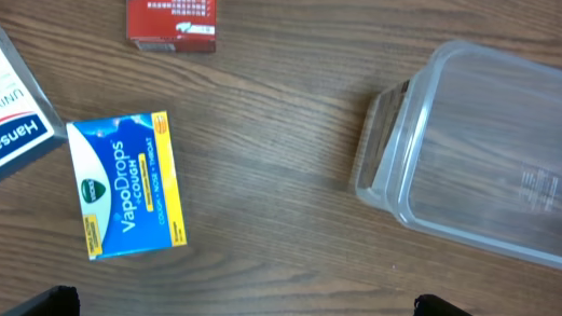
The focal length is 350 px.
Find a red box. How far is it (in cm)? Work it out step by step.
Location: (172, 13)
Edges: (127, 19), (215, 19)
Size in the image = 215 − 127 = 88 px
Actual size ≈ 6.9 cm
Depth = focal length × actual size / size in the image = 350 × 6.9 / 88 = 27.4 cm
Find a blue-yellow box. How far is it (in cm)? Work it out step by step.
Location: (124, 164)
Edges: (116, 118), (137, 252)
Size in the image = √((137 − 116)² + (252 − 118)²) = 136 px
Actual size ≈ 11.0 cm
Depth = focal length × actual size / size in the image = 350 × 11.0 / 136 = 28.3 cm
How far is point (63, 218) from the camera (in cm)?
30.6
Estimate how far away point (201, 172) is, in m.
0.317
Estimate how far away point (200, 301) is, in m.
0.322
